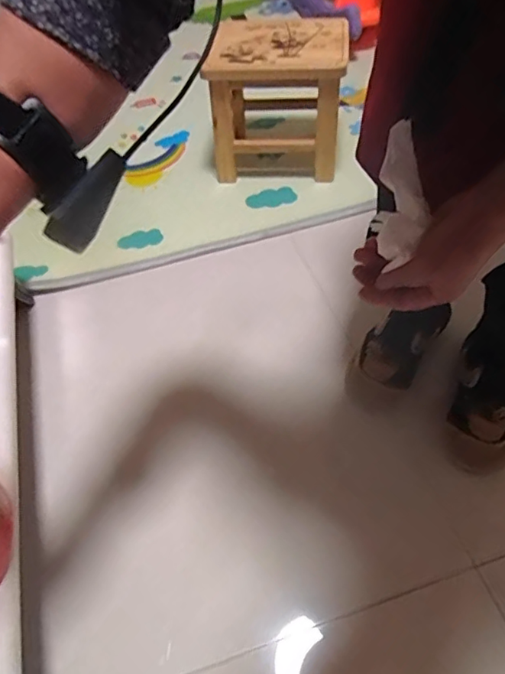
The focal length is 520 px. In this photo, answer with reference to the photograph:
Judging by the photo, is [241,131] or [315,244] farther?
[241,131]

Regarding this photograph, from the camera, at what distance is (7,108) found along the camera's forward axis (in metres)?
0.29

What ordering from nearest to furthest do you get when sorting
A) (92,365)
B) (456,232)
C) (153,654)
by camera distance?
(456,232) < (153,654) < (92,365)

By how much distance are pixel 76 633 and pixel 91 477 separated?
18.3 centimetres

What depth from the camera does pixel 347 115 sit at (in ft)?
4.04

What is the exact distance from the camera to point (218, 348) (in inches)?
32.06

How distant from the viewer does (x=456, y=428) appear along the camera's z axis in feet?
2.21

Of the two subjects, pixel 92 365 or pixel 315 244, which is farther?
pixel 315 244

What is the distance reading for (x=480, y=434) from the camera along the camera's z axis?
26.16 inches

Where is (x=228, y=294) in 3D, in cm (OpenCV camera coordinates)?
(-4.1, -7.2, 88.3)

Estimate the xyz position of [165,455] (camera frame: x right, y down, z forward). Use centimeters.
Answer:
(-12.1, 16.4, 71.4)

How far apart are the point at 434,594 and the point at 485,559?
75mm

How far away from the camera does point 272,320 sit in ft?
2.79

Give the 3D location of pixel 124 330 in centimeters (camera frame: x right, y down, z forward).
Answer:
(-20.9, -1.0, 84.4)

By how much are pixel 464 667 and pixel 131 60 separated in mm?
645

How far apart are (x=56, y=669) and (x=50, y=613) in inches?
2.21

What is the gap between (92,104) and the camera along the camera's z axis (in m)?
0.32

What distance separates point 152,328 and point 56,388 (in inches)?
6.78

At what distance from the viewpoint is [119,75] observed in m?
0.32

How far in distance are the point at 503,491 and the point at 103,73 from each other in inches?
25.24

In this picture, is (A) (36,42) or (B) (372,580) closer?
(A) (36,42)

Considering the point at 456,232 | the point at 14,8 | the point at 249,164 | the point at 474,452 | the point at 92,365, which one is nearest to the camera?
the point at 14,8

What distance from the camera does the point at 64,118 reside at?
0.31 m
